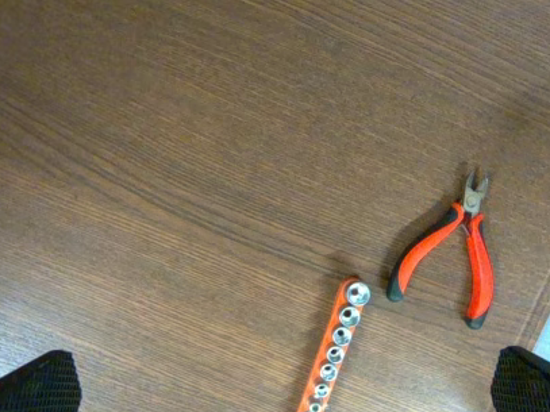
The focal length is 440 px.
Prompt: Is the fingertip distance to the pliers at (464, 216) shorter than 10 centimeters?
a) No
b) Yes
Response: a) No

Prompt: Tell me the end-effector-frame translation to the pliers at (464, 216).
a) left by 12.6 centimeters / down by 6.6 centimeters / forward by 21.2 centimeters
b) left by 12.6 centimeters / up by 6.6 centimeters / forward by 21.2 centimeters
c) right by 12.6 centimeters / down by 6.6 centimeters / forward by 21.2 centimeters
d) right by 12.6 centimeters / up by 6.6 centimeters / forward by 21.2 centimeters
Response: c) right by 12.6 centimeters / down by 6.6 centimeters / forward by 21.2 centimeters

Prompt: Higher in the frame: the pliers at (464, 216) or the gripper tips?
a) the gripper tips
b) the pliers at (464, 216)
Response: b) the pliers at (464, 216)

